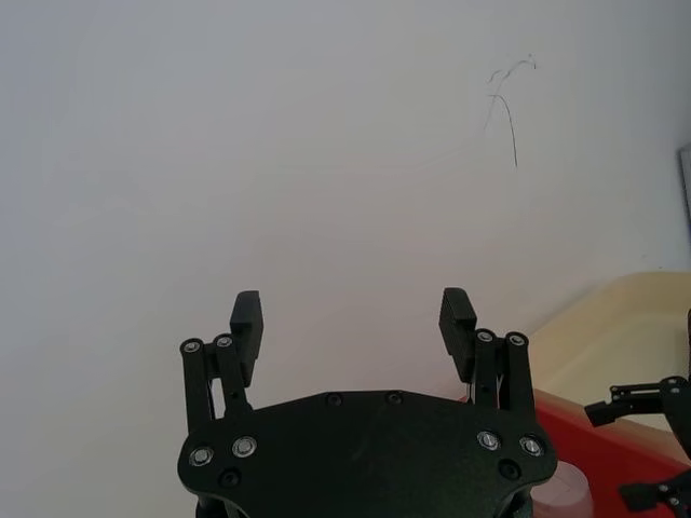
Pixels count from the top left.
Question: Out of the surface at (127, 127) and the surface at (333, 69), which one is the farther away?
Answer: the surface at (333, 69)

Question: What's the distance from my viewpoint to the surface at (191, 215)?
Answer: 39.0 cm

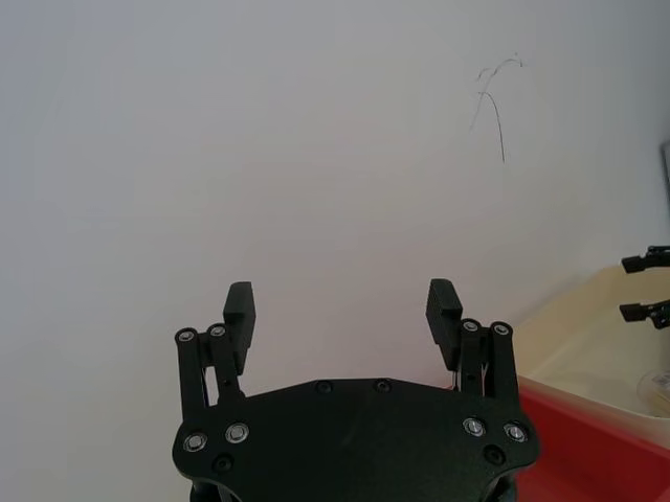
Question: Out of the surface at (214, 163) and the surface at (400, 174), which one is the farther away?
Answer: the surface at (400, 174)

Question: What's the distance from my viewpoint to the surface at (306, 306)?
Answer: 47.3 cm

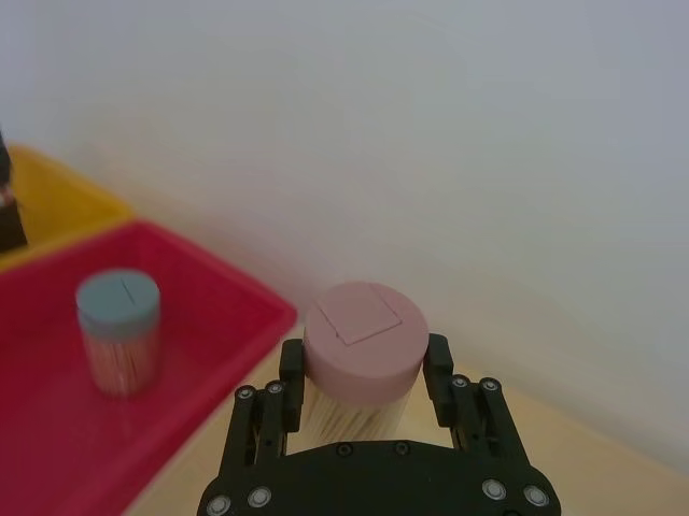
Question: Out of the surface at (402, 459) and the surface at (519, 46), which one is the farther away?
Answer: the surface at (519, 46)

Question: What's the distance from my viewpoint to the surface at (93, 41)?
Answer: 45.9 cm

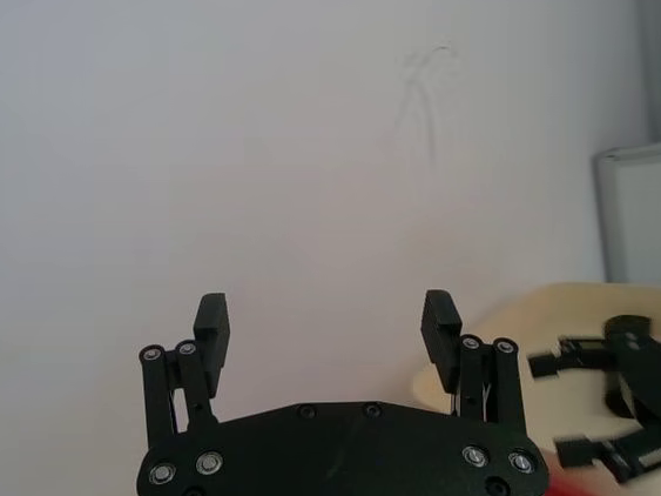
Question: Out of the surface at (113, 120) and the surface at (183, 483), which one is the farther away?
Answer: the surface at (113, 120)

Question: What's the distance from my viewpoint to the surface at (42, 373)?
Answer: 33.3 cm

